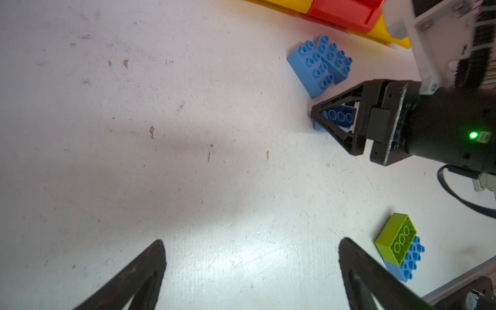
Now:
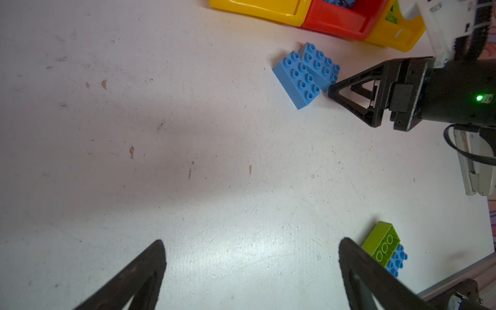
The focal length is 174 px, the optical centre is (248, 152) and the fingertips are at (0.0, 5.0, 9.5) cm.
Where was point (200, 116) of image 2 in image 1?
[219, 100]
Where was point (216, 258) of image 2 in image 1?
[235, 244]
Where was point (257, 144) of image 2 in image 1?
[273, 130]
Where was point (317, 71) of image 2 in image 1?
[331, 62]
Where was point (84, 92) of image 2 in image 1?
[106, 70]
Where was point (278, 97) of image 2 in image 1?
[293, 85]
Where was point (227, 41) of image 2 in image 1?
[243, 29]
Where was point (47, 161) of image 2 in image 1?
[68, 137]
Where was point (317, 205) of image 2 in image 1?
[333, 194]
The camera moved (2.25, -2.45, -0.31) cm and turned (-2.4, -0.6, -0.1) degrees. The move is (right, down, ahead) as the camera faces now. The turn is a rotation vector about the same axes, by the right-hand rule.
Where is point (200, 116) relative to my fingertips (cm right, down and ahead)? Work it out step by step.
In image 1: (219, 100)
Lens distortion: small
With the camera's turn undone = (219, 100) rotated by (2.4, 0.6, 0.1) degrees = (221, 92)
Shift in y = 92 - 116 = -24 px
Pixels from centre = 92 - 152 = -60 px
Depth = (focal length * move down - pixels from centre * move ahead) / shift = (174 * (-2.45) - (-60) * (-0.31)) / (-24) = (-426.3 - 18.6) / (-24) = -444.9 / (-24) = 18.5 cm
Right of the camera ≈ -5.2 cm
Down from the camera ≈ -3.6 cm
From the fingertips = (right, down, depth) - fingertips = (-5.2, -3.6, 18.5) - (0.0, 5.0, 9.5) = (-5.2, -8.6, 9.0) cm
Would closing now pinch that exact spot? no
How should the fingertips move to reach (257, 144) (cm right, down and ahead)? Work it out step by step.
In image 1: (273, 130)
Lens distortion: small
With the camera's turn undone = (273, 130) rotated by (2.4, 0.6, 0.1) degrees = (275, 123)
Shift in y = 123 - 144 = -21 px
Pixels from centre = 123 - 152 = -29 px
Depth = (focal length * move down - pixels from centre * move ahead) / shift = (174 * (-2.45) - (-29) * (-0.31)) / (-21) = (-426.3 - 8.99) / (-21) = -435.29 / (-21) = 20.7 cm
Right of the camera = (x - centre x) * depth / focal length = (257 - 248) * 20.7 / 174 = 1.1 cm
Down from the camera = (y - centre y) * depth / focal length = (144 - 152) * 20.7 / 174 = -1.0 cm
From the fingertips = (right, down, depth) - fingertips = (1.1, -1.0, 20.7) - (0.0, 5.0, 9.5) = (1.1, -6.0, 11.2) cm
Would closing now pinch that exact spot? no
